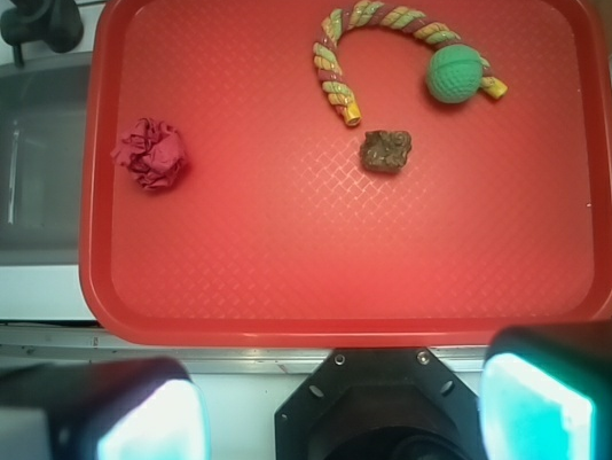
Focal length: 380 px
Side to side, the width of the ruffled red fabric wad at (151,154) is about 4.6 centimeters.
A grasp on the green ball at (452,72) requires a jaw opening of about 4.0 centimeters.
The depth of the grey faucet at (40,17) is 26.8 centimeters.
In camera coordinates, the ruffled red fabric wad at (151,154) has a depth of 26.3 centimeters.
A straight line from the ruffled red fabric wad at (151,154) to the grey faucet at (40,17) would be 15.8 centimeters long.
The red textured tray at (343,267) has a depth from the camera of 29.1 centimeters.
